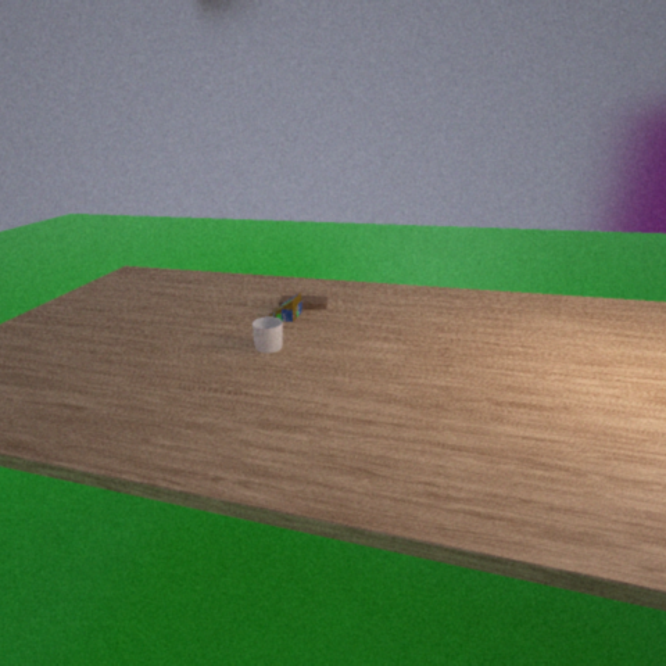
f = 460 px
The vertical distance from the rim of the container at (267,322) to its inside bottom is 55 millimeters.
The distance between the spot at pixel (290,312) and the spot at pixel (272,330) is 178 millimeters.
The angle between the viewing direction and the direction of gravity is 65°.
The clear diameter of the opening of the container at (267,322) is 63 millimeters.
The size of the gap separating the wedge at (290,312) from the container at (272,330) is 116 millimeters.
